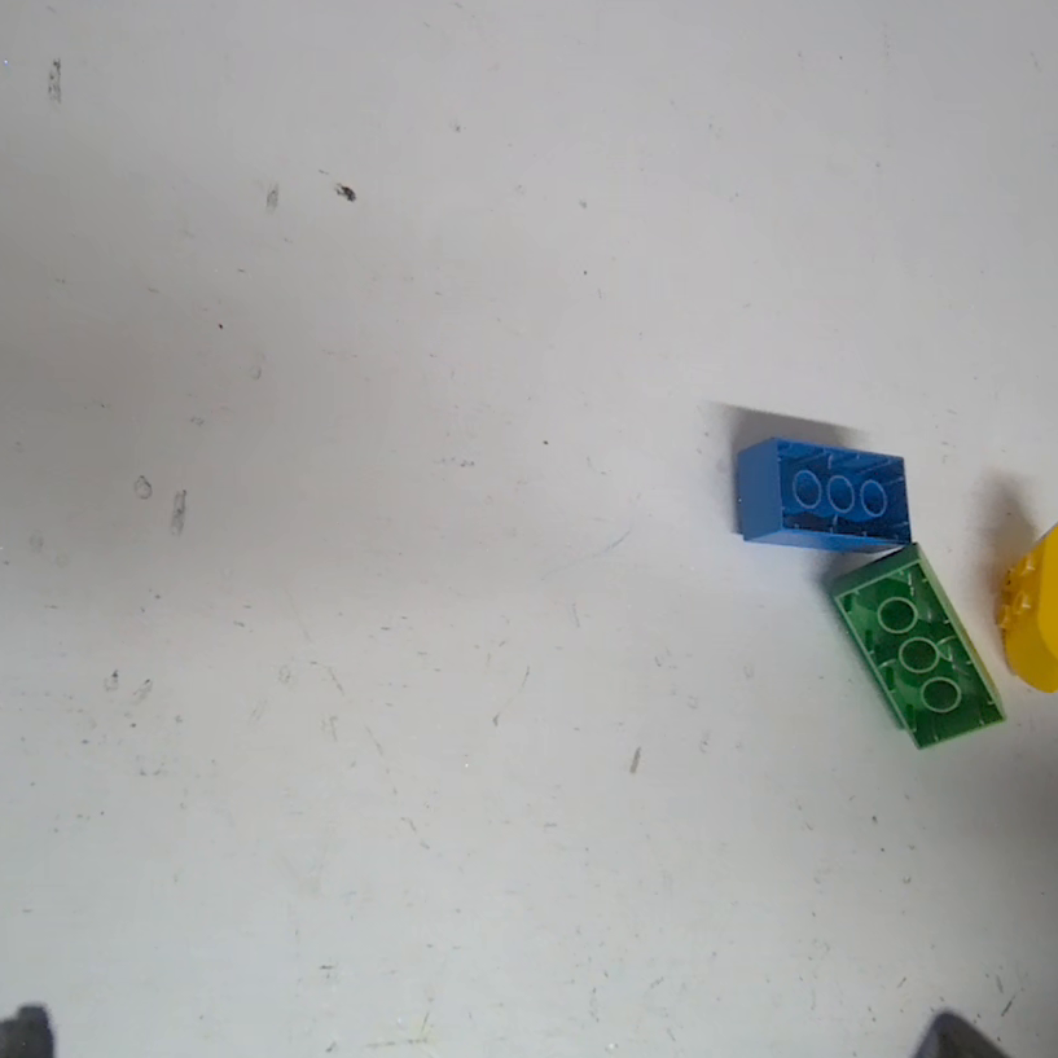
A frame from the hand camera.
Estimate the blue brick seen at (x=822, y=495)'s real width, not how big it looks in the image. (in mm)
35 mm
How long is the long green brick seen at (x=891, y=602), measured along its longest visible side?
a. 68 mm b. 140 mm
a.
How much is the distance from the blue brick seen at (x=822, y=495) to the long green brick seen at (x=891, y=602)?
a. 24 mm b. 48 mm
b.
